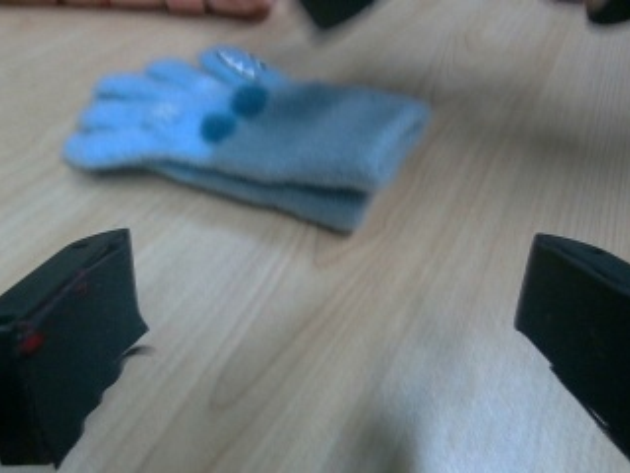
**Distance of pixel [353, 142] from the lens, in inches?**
5.9 inches.

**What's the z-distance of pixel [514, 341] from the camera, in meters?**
0.145 meters.

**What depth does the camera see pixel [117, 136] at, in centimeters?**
16.8 centimeters.

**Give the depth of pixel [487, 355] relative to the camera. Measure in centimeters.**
14.0 centimeters.

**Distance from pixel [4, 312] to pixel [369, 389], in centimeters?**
9.7 centimeters.

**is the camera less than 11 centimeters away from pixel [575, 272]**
Yes.

